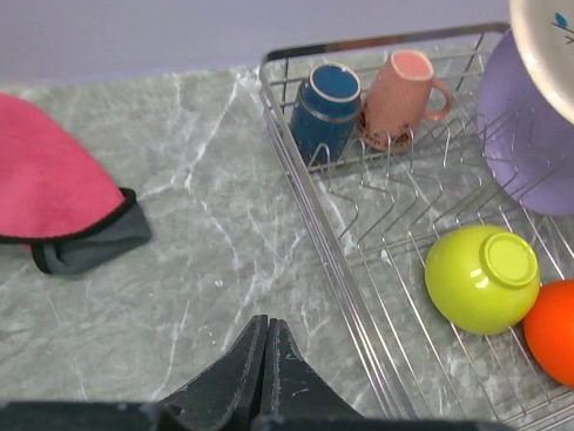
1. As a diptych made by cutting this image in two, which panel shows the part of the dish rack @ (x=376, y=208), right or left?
right
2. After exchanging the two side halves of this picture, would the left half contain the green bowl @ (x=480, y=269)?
yes
